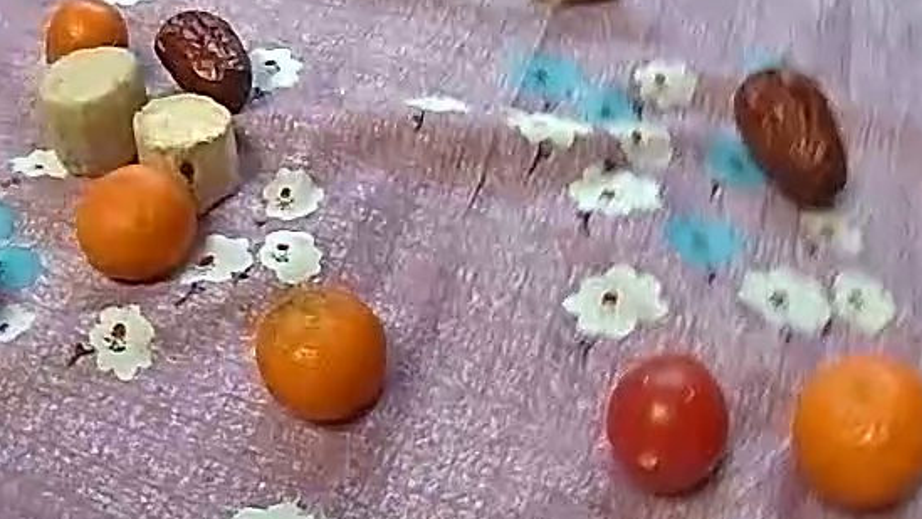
Prompt: Please check if the tomato near x=664, y=422's width goes beyond 0.7 inches. Write 1 for yes and 0 for no.
Response: 1

